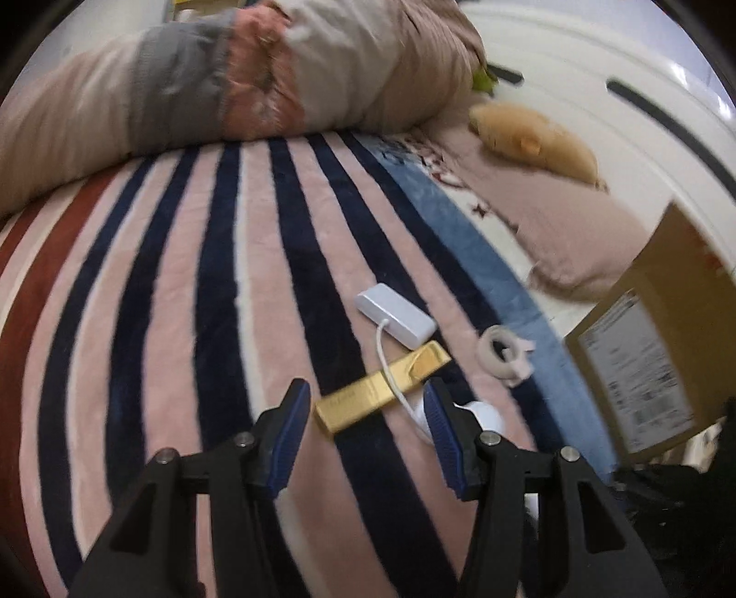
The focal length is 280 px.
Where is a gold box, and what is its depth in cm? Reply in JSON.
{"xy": [381, 389], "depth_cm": 14.8}
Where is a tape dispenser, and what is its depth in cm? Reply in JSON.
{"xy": [503, 353], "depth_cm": 19.6}
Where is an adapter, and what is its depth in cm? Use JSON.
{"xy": [395, 314], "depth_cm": 18.2}
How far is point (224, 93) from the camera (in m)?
0.266
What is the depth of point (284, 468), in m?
0.077
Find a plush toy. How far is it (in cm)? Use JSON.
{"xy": [533, 137], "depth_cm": 30.1}
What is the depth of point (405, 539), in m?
0.109
